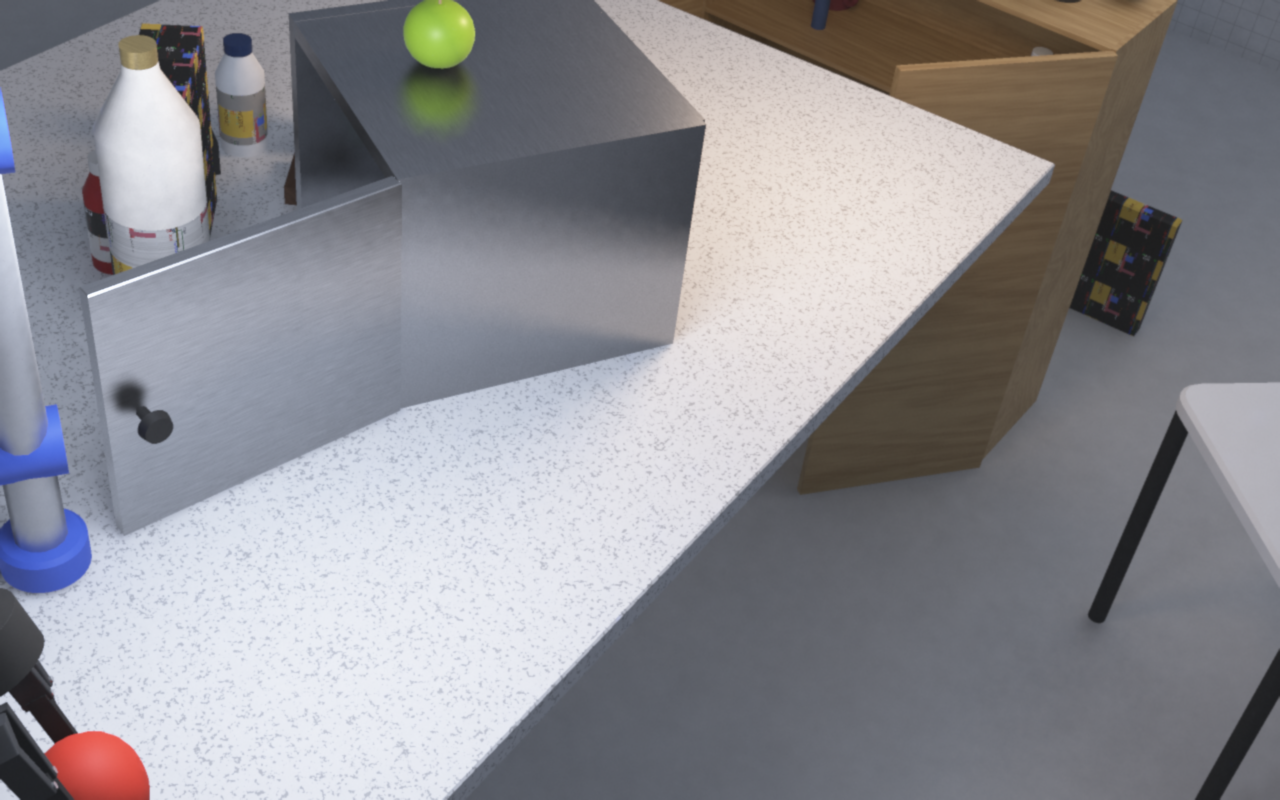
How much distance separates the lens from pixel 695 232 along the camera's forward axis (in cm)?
174.0

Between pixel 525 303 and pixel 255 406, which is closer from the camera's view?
pixel 255 406

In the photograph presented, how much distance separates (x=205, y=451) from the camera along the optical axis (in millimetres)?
1327

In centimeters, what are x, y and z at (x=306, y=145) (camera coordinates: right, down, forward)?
(-33.0, -25.2, 157.9)

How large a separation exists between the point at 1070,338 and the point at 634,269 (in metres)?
1.75

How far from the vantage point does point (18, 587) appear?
1261mm

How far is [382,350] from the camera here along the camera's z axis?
1406mm

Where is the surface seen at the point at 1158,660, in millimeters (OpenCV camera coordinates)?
(793, 399, 2442)

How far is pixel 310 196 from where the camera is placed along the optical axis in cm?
162.0

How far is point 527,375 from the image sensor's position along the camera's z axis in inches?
60.00

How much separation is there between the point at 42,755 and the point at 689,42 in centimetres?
137.5

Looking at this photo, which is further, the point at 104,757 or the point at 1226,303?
the point at 1226,303

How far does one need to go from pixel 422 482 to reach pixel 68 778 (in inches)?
19.23

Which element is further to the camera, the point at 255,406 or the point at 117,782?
the point at 255,406

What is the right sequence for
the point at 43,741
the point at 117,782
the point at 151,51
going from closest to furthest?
the point at 117,782 < the point at 43,741 < the point at 151,51

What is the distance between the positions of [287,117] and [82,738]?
0.99 metres

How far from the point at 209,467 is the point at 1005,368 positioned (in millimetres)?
1566

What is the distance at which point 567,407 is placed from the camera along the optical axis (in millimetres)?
1501

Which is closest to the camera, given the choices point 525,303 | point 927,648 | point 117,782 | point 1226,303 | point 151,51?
point 117,782

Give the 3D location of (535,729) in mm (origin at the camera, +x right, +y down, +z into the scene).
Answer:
(-146, 459, 2223)

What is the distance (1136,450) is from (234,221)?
175.2 centimetres

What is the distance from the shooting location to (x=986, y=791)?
2224 mm

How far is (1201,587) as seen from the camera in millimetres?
2571
